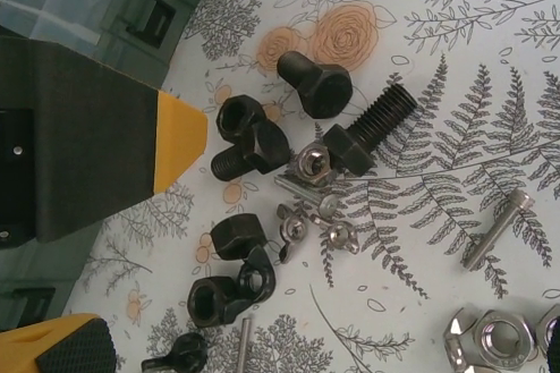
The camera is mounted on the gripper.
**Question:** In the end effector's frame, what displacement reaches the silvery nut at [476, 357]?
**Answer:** right by 5.2 cm, down by 5.7 cm, forward by 4.4 cm

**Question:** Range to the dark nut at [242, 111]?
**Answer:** ~23.4 cm

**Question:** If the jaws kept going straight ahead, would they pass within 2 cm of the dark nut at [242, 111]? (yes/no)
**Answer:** no

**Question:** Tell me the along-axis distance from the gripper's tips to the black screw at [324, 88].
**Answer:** ~12.6 cm

